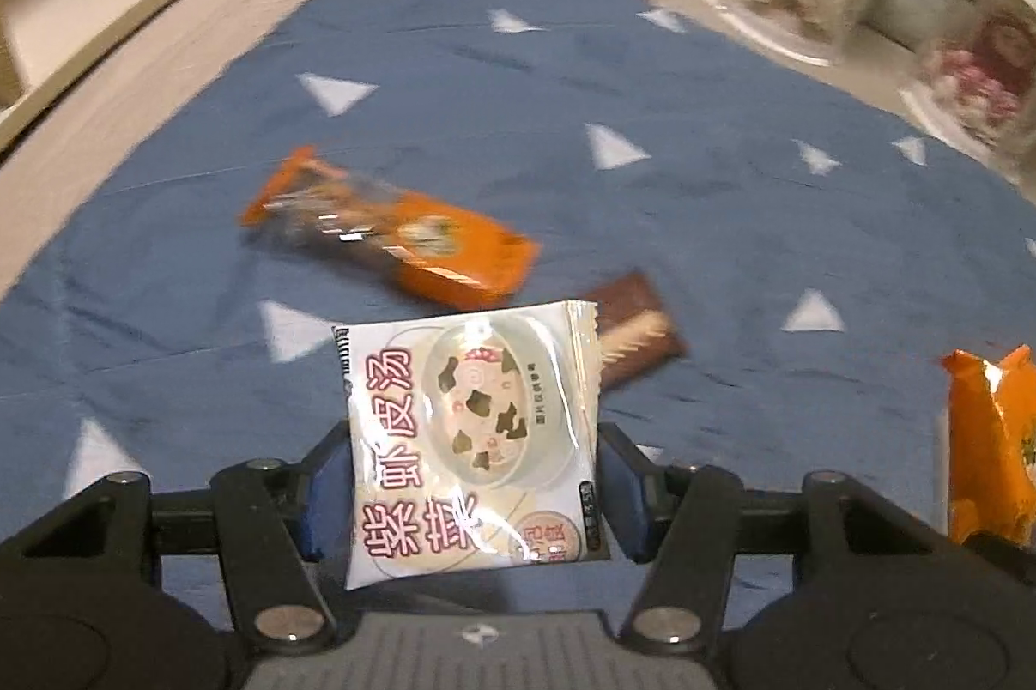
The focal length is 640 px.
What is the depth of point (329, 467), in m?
0.12
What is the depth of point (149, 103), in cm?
35.5
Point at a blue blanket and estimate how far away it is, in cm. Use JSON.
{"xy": [652, 194], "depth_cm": 39.6}
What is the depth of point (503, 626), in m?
0.06
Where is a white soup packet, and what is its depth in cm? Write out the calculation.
Location: (472, 426)
Edge pixels: (457, 315), (485, 569)
Size in pixels = √((485 − 457)² + (569 − 315)²) = 256 px
True size ≈ 5.6 cm
Distance = focal length × true size ÷ size in pixels = 640 × 5.6 ÷ 256 = 14.0 cm
